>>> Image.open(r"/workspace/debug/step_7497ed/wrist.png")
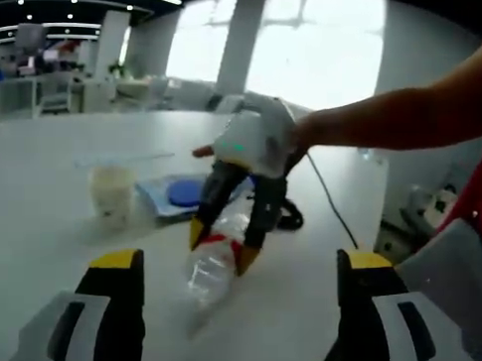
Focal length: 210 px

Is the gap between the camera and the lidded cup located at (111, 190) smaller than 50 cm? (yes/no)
Yes.
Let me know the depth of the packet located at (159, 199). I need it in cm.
That's 35.9 cm.
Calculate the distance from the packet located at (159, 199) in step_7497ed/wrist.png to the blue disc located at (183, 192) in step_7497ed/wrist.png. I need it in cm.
About 5.4 cm.
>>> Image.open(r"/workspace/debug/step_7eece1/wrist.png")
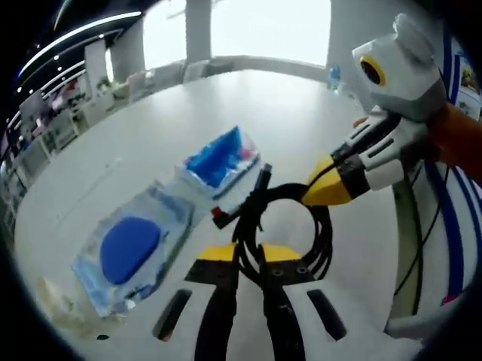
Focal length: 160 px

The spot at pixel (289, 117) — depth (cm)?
Looks like 46.2 cm.
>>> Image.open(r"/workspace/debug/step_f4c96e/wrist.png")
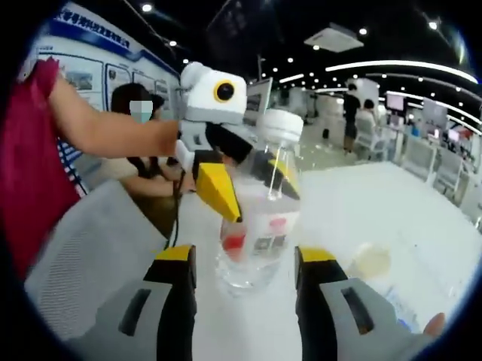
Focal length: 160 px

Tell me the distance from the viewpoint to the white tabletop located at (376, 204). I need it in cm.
Roughly 38.8 cm.
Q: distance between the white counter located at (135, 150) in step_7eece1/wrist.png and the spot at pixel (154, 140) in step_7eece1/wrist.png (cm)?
My estimate is 5.8 cm.
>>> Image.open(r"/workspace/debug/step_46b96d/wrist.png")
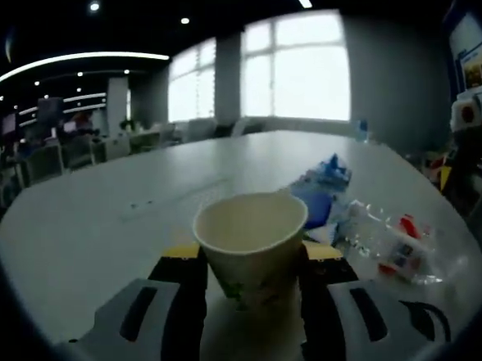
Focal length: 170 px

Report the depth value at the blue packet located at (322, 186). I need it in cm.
Looks like 31.2 cm.
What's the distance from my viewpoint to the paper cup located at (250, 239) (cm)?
That's 12.8 cm.
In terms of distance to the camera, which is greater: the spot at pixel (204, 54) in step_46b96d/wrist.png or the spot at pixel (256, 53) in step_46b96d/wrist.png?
Looks like the spot at pixel (204, 54) in step_46b96d/wrist.png.
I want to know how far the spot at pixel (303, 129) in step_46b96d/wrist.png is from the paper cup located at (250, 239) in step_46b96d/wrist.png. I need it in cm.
About 243.0 cm.
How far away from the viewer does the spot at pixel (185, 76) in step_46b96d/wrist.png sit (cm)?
342.1 cm, roughly.
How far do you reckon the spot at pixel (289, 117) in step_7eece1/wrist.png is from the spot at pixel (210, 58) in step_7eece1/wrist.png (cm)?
Best guess: 248.5 cm.
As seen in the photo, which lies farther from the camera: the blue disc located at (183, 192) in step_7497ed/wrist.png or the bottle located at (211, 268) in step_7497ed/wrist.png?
The blue disc, I'd say.
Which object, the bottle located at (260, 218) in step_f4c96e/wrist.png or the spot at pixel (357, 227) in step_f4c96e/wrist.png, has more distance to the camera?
The spot at pixel (357, 227) in step_f4c96e/wrist.png.
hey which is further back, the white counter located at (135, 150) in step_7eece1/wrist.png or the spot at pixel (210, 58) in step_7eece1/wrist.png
The spot at pixel (210, 58) in step_7eece1/wrist.png sits farther back.
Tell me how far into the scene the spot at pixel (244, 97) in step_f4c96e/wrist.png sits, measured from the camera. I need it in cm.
Its depth is about 18.5 cm.
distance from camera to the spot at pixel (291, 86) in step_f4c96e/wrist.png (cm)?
About 451.4 cm.
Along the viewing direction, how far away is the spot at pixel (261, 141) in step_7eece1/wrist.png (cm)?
I'd say 34.8 cm.
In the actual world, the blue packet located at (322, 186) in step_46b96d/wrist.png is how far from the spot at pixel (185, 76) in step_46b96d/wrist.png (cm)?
Estimated: 423.1 cm.
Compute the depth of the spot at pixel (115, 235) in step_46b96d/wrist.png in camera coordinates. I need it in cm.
Maybe 19.1 cm.
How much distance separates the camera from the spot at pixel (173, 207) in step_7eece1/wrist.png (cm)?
Its depth is about 19.6 cm.
